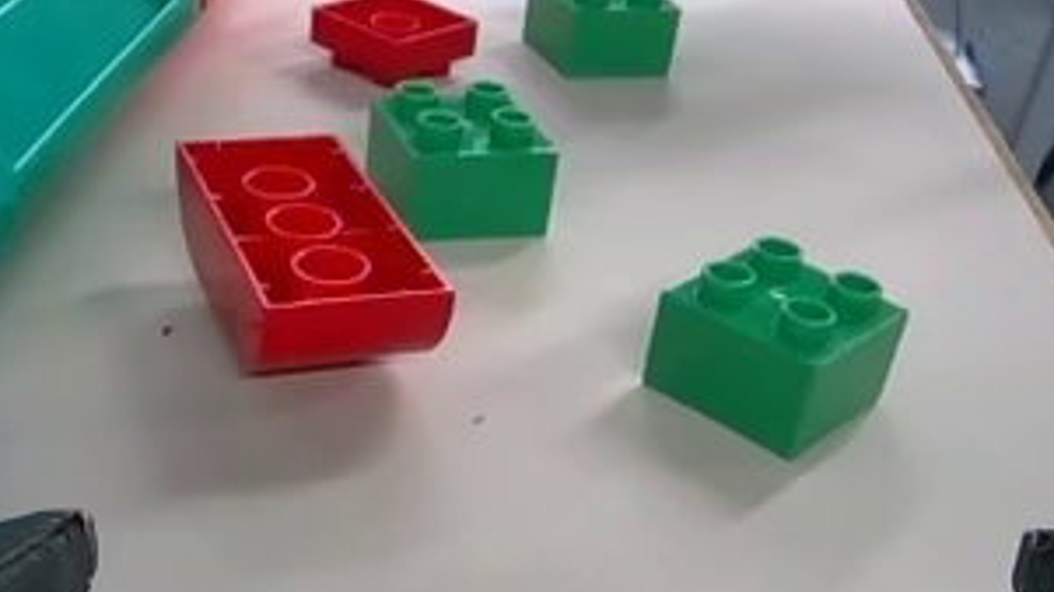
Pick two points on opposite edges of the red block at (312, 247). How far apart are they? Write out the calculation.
Real size ≈ 3.8 cm
Endpoints: (195, 262), (410, 235)
Apparent size = √((410 - 195)² + (262 - 235)²) = 217 px
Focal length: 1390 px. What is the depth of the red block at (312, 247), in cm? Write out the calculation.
Distance from the camera = focal length · real size / apparent size = 1390 · 3.8 / 217 = 24.3 cm
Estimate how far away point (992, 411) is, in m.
0.255
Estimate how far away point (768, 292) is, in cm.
24.3
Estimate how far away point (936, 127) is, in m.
0.363
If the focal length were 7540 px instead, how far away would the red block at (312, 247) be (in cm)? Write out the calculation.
Distance from the camera = focal length · real size / apparent size = 7540 · 3.8 / 217 = 132.0 cm
